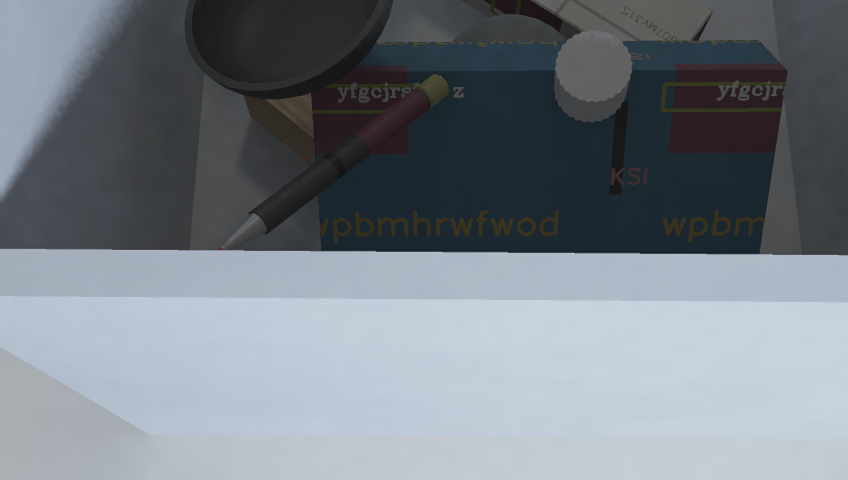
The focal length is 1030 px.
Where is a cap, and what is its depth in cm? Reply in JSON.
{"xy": [592, 75], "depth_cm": 35.4}
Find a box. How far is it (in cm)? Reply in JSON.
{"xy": [552, 162], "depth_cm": 39.6}
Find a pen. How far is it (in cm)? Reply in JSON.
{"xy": [337, 162], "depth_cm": 34.8}
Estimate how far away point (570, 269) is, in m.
0.24
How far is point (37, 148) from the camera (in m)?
0.28
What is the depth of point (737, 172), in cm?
39.6
